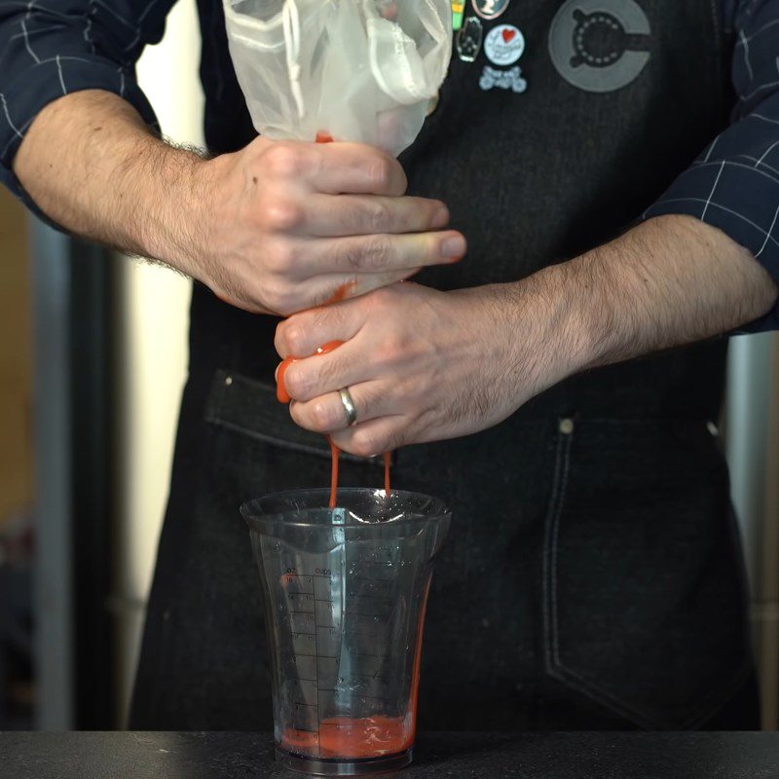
The estimate for the length of the apron pocket located at <646, 571> is eight inches.
The estimate for the length of the plastic measuring cup is six inches.
Side to side, the width of the apron pocket located at <646, 571> is about five inches.
